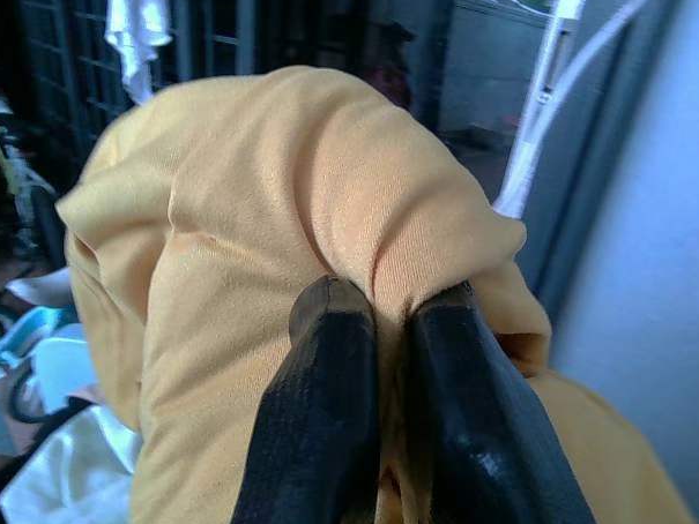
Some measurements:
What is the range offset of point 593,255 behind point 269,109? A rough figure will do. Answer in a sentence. Point 593,255 is more remote from the camera than point 269,109 by 48 cm.
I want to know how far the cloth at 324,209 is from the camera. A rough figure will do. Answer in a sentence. The image puts the cloth at 324,209 at a depth of 10 cm.
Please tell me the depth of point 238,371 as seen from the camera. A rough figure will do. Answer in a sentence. The range from the camera to point 238,371 is 11 cm.
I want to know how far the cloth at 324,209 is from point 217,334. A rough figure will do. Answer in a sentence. As the crow flies, the cloth at 324,209 to point 217,334 is 4 cm.
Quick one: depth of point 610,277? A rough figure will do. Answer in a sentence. The depth of point 610,277 is 59 cm.
